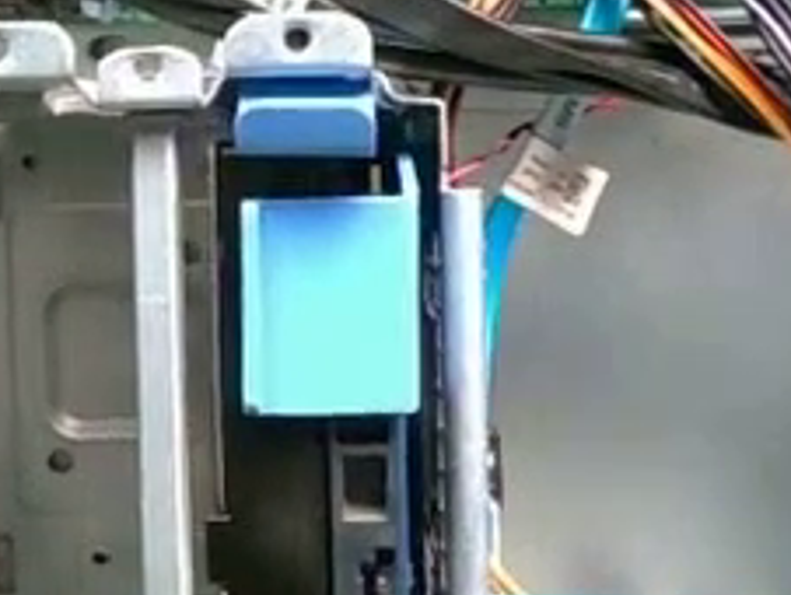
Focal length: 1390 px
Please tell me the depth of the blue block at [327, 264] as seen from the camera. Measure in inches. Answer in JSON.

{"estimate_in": 6.5}

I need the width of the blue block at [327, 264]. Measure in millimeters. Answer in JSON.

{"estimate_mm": 21}

